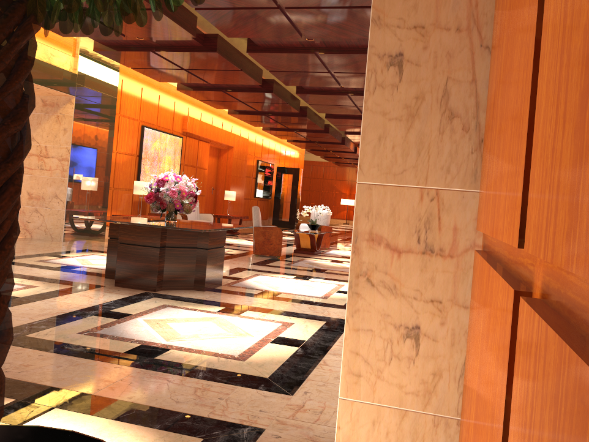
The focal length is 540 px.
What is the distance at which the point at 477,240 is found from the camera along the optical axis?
1.42m

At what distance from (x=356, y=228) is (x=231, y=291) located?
202 inches

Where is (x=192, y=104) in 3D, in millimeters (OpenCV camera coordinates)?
(-2829, -3220, 14953)

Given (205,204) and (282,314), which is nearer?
(282,314)

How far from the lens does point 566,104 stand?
17.4 inches

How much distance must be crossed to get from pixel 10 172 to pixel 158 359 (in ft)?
10.8

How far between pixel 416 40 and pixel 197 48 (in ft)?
24.1

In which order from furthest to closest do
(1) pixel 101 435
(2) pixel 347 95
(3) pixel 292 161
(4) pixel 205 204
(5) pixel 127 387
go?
1. (3) pixel 292 161
2. (4) pixel 205 204
3. (2) pixel 347 95
4. (5) pixel 127 387
5. (1) pixel 101 435

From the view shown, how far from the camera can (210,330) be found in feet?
14.9

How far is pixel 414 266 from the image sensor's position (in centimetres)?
146

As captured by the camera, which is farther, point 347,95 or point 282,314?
point 347,95

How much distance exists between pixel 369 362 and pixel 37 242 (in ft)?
31.3

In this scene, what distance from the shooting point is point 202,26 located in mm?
9742

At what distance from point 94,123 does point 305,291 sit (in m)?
6.33

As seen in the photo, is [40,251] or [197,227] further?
[40,251]

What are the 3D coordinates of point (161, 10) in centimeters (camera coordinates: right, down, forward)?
(-17, -27, 68)

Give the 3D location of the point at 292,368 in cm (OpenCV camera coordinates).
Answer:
(-1, 100, 372)

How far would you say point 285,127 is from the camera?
1599cm

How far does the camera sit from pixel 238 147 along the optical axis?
18.1 m

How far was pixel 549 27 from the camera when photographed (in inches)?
21.4

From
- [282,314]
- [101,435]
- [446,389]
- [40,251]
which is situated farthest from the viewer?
[40,251]

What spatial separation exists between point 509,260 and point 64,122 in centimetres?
1061

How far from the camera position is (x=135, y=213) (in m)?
12.7
